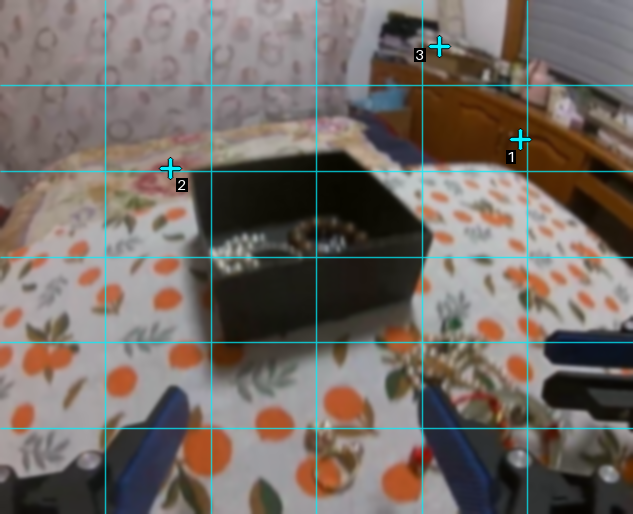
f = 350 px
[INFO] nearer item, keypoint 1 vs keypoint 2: keypoint 2
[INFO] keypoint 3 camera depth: 148.1 cm
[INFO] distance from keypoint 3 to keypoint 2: 143.8 cm
